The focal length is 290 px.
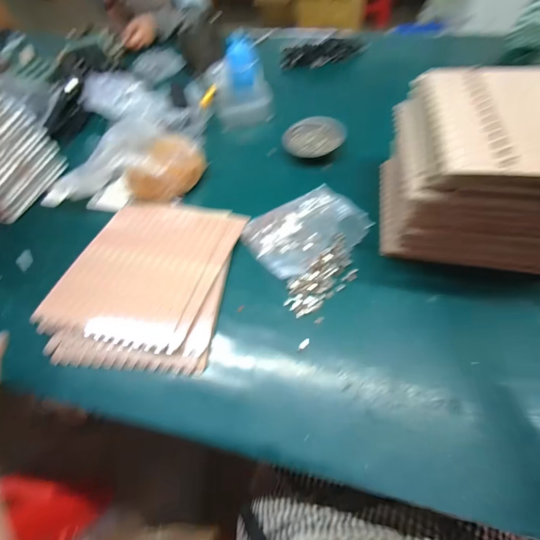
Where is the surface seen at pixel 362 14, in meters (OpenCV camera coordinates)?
(0.608, -1.676, 1.920)

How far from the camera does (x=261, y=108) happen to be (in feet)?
2.63

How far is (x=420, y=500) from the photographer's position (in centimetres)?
33.7

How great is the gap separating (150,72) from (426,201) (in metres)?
0.93

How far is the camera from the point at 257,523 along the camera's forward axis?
42.4 cm

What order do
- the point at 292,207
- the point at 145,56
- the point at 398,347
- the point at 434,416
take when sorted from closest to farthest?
the point at 434,416, the point at 398,347, the point at 292,207, the point at 145,56

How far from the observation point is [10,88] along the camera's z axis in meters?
0.71

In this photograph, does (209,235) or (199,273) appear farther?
(209,235)

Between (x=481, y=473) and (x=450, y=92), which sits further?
(x=450, y=92)

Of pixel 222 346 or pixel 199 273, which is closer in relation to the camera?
pixel 222 346

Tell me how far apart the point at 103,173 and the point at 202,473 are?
41.74 inches

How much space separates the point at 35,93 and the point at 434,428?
1138 mm

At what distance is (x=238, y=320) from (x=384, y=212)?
34.3cm

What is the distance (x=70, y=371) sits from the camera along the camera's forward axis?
44.7cm

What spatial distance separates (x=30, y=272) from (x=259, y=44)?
0.97 m

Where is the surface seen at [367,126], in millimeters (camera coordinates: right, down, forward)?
(372, -549, 1119)

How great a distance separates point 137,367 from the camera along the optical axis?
17.12 inches

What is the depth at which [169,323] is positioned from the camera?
0.46 metres

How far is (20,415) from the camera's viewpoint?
0.76 metres

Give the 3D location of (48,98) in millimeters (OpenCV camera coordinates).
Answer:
(-602, -466, 794)

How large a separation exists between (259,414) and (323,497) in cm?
16.2

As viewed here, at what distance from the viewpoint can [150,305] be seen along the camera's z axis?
47.7cm

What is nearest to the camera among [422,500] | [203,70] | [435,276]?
[422,500]
